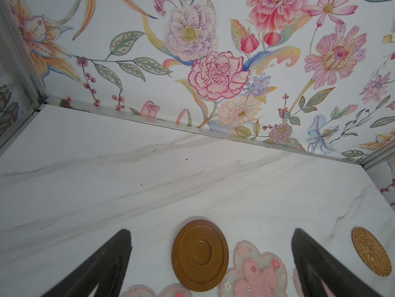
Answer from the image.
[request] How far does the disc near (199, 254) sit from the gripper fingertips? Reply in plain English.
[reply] 26.1 centimeters from the fingertips.
